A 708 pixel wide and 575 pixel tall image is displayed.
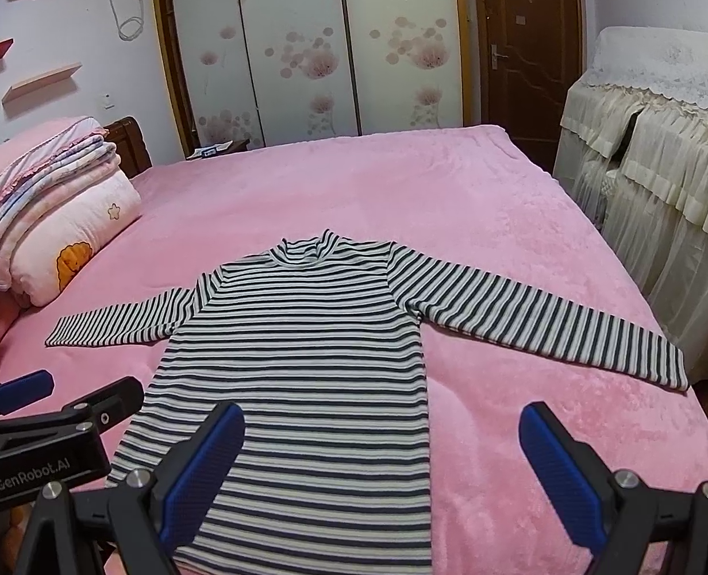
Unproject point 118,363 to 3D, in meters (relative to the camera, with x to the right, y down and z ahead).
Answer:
(-0.446, 0.136, 0.544)

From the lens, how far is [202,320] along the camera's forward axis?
59.2 centimetres

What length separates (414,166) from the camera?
109.7cm

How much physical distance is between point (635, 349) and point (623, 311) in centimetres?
9.2

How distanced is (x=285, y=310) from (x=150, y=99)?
2.37 m

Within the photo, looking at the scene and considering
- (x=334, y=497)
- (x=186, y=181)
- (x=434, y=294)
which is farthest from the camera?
(x=186, y=181)

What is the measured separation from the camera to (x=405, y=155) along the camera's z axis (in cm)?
122.1

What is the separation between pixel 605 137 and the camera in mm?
1132

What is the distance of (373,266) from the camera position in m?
0.64

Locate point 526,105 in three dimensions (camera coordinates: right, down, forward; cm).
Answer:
(139.2, -154.3, 239.2)

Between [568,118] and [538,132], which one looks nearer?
[568,118]

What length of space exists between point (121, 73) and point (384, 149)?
1.88 m

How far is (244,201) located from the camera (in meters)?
1.09

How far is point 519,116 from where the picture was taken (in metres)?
2.47

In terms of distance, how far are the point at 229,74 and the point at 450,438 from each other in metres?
2.61

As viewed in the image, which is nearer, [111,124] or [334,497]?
[334,497]

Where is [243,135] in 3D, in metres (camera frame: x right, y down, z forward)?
(-0.827, -1.126, 2.350)

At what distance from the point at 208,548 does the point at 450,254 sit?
0.61 metres

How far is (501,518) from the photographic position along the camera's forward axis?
0.27 m

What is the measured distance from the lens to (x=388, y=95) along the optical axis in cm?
204.0

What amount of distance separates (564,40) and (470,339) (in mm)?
2987

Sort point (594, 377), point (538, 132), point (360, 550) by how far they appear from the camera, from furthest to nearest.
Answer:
point (538, 132) > point (594, 377) > point (360, 550)

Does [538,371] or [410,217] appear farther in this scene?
[410,217]
